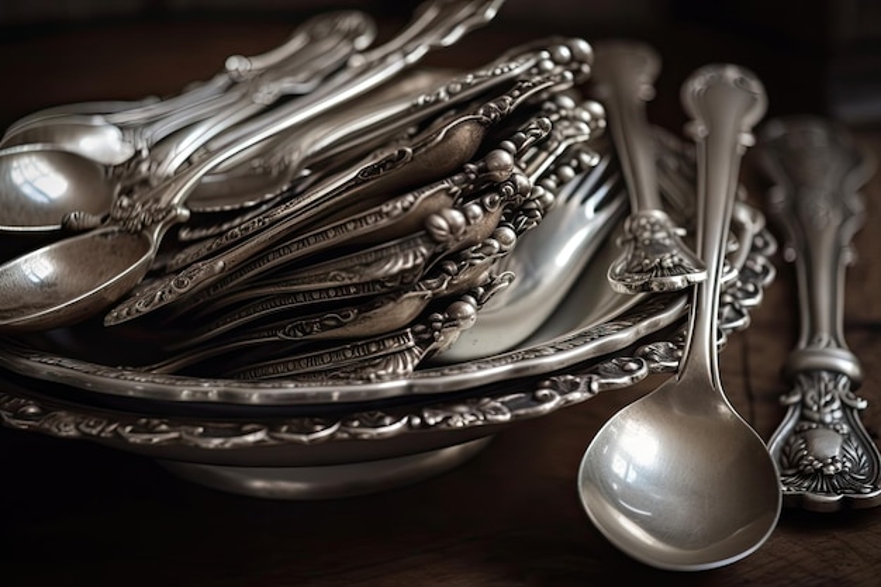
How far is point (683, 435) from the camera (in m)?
0.335
